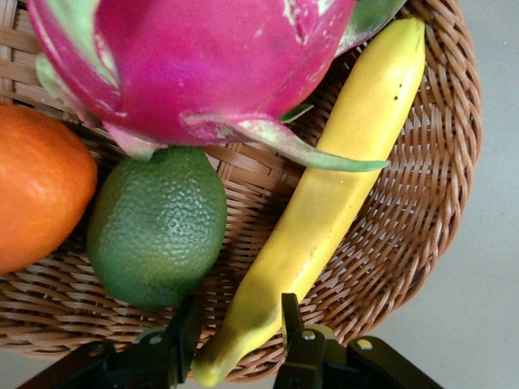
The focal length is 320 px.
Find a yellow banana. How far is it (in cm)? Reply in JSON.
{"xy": [366, 121], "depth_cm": 15.4}
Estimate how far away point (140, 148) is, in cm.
12.5
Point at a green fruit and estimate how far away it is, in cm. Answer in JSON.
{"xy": [157, 226], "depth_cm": 13.7}
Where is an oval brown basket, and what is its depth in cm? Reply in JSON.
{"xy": [57, 308], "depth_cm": 15.6}
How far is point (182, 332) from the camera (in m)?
0.124
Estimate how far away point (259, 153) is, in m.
0.197
